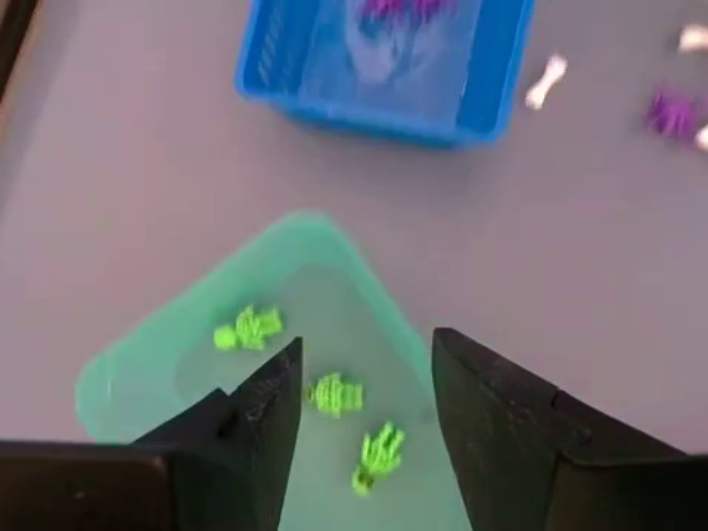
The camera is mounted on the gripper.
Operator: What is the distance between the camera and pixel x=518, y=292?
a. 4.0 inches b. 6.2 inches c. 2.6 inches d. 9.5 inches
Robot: d. 9.5 inches
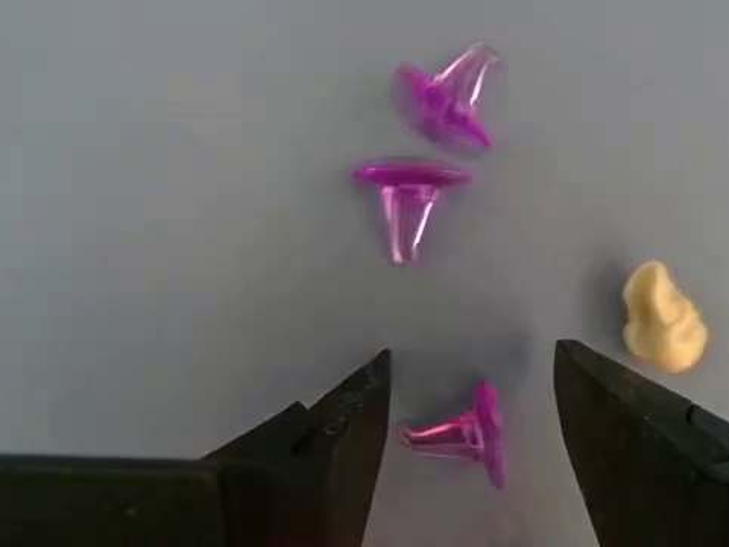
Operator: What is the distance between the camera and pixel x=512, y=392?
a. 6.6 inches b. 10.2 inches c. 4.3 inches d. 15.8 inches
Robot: c. 4.3 inches
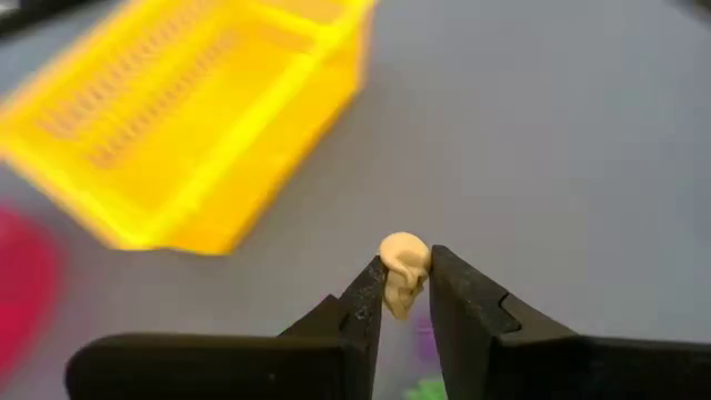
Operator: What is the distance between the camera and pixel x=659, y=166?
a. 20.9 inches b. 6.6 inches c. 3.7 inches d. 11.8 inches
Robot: b. 6.6 inches
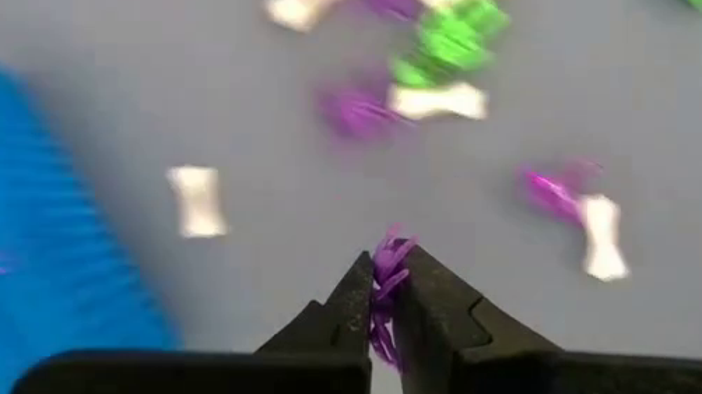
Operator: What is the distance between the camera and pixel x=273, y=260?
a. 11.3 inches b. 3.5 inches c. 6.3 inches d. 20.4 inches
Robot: c. 6.3 inches
